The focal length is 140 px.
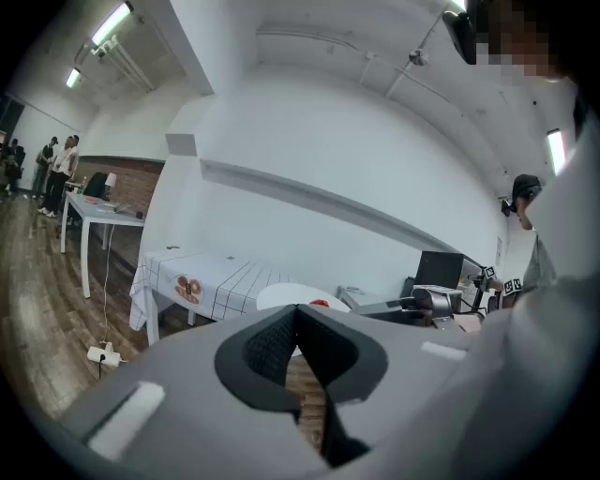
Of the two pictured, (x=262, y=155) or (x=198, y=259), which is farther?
(x=262, y=155)

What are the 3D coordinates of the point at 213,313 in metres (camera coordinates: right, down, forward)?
(-0.342, 0.292, 0.465)

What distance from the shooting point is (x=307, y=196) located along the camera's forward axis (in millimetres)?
1100

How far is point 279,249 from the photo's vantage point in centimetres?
110.3

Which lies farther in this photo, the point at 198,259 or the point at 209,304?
the point at 198,259

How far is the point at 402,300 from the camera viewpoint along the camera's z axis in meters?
0.172

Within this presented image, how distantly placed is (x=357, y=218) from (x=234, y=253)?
1.051 metres

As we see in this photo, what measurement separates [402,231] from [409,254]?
239 millimetres

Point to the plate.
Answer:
(280, 294)

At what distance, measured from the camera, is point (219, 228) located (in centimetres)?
107.8

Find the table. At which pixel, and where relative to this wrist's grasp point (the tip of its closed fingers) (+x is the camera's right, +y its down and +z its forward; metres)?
[202,278], offset (-0.388, 0.101, 0.366)

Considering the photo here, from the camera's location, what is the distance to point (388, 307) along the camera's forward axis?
164mm

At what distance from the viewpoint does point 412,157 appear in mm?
986

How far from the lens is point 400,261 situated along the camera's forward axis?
1.148m

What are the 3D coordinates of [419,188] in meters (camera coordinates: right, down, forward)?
(1.049, -0.446, 0.993)

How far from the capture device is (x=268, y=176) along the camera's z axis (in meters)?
1.005

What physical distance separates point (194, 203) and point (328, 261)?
1254mm

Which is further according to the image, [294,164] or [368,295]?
[368,295]

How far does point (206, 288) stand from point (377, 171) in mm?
1306
